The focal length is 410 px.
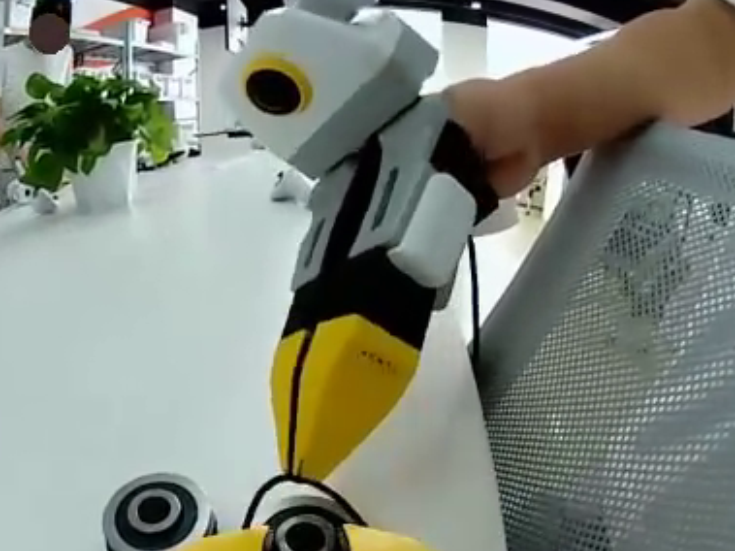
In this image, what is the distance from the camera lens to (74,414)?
0.173m

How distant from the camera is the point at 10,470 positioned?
0.126 m

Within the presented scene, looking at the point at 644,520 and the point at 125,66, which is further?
the point at 125,66

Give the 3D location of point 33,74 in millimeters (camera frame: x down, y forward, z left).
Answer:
(-419, 512, 596)

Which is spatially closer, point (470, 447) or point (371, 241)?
point (371, 241)

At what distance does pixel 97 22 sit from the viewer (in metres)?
2.906

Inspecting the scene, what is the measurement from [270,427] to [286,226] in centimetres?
37.9

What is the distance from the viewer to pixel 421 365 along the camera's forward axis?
0.247 meters

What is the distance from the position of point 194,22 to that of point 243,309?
5519 mm

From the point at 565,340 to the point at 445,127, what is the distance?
14.6 cm

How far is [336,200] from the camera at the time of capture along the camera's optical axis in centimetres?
17.1

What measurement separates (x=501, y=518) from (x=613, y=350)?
0.103 meters

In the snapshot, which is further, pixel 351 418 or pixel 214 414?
pixel 214 414

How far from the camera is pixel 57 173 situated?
60.0cm

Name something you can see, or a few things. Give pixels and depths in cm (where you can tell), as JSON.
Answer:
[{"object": "thin black rubber ring", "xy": [264, 489]}, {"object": "wheel", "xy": [305, 536], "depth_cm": 11.6}]

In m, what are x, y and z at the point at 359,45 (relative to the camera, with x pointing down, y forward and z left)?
(-0.083, 0.131, 0.001)

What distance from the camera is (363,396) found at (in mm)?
111

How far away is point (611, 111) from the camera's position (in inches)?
7.67
